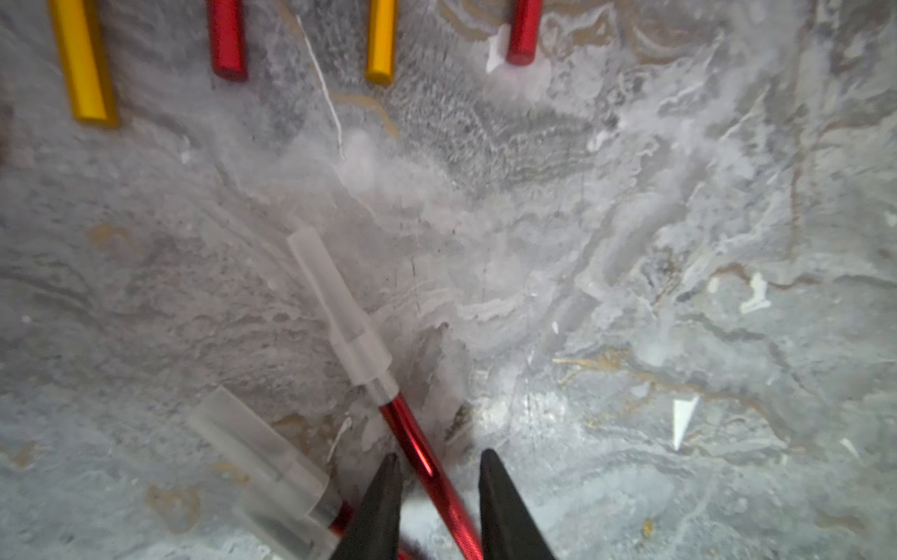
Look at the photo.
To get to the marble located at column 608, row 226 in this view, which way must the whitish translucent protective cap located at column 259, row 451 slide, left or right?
right
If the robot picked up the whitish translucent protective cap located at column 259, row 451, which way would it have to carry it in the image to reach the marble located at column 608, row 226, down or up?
up
